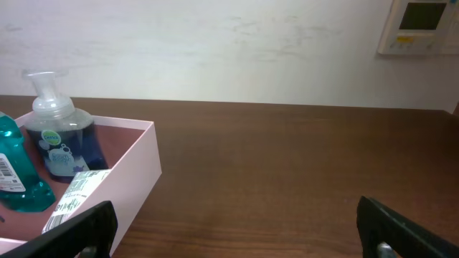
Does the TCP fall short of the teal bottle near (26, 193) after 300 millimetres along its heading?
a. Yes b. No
b
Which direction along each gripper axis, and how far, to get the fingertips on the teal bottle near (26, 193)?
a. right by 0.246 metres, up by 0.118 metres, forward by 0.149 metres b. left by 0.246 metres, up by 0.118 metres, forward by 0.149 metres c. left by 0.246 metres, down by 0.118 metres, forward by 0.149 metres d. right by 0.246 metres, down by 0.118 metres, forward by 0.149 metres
c
